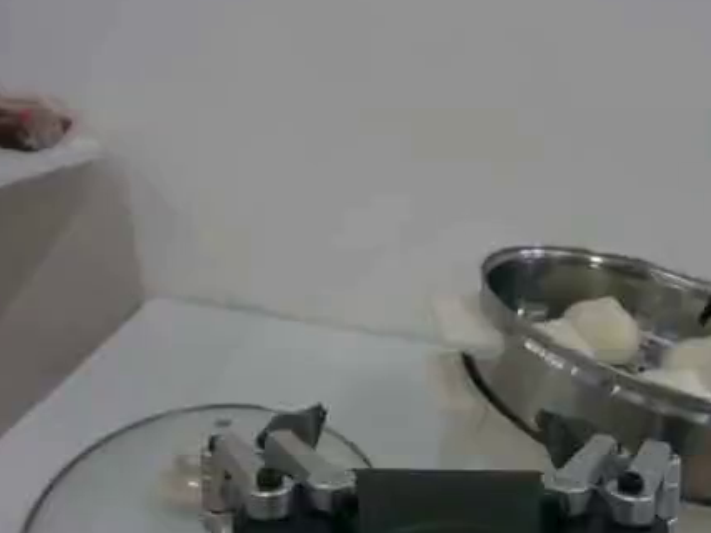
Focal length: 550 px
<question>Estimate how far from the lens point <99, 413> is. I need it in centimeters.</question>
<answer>57.1 centimeters</answer>
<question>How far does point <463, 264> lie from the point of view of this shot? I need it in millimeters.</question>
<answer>735 millimeters</answer>
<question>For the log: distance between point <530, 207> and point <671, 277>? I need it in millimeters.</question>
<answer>211 millimeters</answer>
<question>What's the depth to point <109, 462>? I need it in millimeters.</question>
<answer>505 millimeters</answer>
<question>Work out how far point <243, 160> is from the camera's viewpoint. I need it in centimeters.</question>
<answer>72.8 centimeters</answer>
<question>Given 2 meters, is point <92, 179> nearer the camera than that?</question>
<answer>yes</answer>
